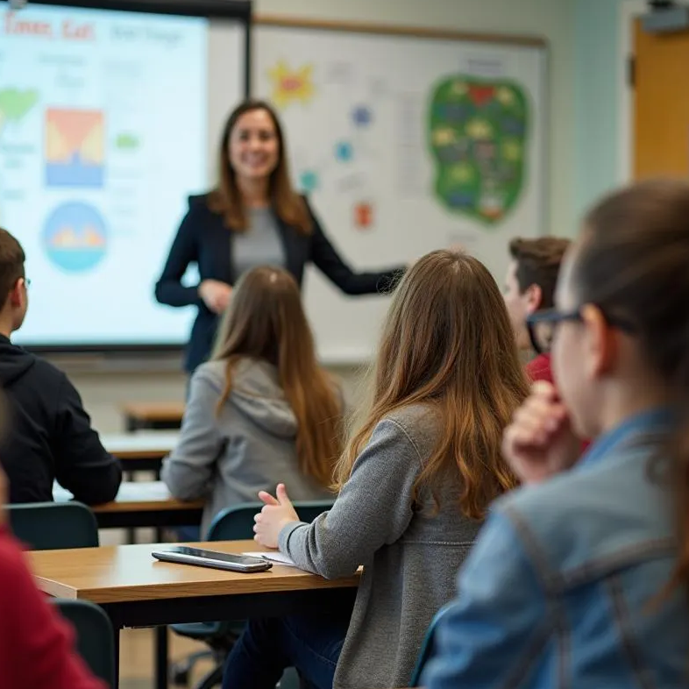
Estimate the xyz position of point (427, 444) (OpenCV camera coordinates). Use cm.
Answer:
(14, 16, 225)

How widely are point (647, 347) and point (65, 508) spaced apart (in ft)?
5.82

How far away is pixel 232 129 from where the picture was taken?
456 cm

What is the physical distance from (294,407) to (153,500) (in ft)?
1.35

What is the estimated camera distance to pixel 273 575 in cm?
237

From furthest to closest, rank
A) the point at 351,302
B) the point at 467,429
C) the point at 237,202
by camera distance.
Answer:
1. the point at 351,302
2. the point at 237,202
3. the point at 467,429

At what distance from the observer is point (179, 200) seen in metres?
5.60

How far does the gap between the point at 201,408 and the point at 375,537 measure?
1.17 metres

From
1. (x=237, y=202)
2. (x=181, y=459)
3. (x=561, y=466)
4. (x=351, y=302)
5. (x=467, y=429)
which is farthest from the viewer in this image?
(x=351, y=302)

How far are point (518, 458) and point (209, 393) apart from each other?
1996mm

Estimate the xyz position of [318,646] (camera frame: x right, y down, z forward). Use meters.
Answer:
(-0.05, 0.57, 2.58)

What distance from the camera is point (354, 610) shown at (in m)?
2.35

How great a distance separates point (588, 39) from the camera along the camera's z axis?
6.41m

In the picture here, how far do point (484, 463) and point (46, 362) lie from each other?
122 centimetres

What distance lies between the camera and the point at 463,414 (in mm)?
2278

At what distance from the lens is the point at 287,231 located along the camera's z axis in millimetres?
4618

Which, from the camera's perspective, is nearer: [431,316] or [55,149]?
[431,316]

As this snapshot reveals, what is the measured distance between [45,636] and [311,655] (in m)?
1.51

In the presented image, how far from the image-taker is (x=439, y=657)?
122cm

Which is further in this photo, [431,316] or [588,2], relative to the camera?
[588,2]

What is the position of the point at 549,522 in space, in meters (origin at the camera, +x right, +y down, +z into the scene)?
(0.17, 0.15, 1.13)

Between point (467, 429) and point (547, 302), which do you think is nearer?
point (467, 429)

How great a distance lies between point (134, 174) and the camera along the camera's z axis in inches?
217
